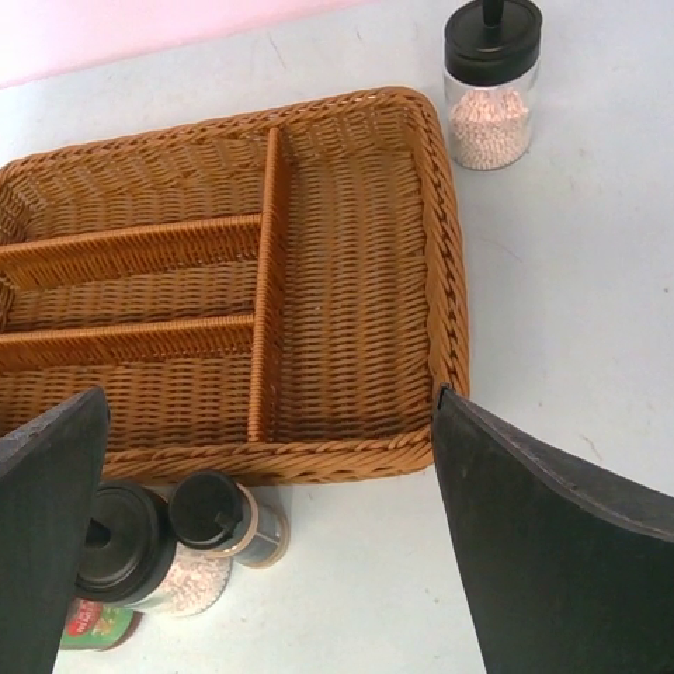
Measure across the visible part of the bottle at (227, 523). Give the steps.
Physical size ~ 3.6 cm
Opposite edges: (212, 555), (245, 488)
Size in the image = sqrt((245 - 212)**2 + (555 - 488)**2) = 75 px
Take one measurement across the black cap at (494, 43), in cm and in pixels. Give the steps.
Physical size ~ 6.0 cm
Opposite edges: (445, 43), (539, 43)
Size in the image = 539 - 445 = 94 px
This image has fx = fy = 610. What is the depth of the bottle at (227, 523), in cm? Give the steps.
Depth = focal length * physical size / size in the image = 610 * 3.6 / 75 = 29.3 cm
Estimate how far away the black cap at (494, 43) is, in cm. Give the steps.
Depth = focal length * physical size / size in the image = 610 * 6.0 / 94 = 38.9 cm
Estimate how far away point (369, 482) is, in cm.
39.5
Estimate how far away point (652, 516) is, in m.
0.08
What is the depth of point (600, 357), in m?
0.39
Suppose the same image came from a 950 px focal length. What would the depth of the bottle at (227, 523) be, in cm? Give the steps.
Depth = focal length * physical size / size in the image = 950 * 3.6 / 75 = 45.6 cm
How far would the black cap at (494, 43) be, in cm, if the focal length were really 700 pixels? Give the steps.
Depth = focal length * physical size / size in the image = 700 * 6.0 / 94 = 44.7 cm
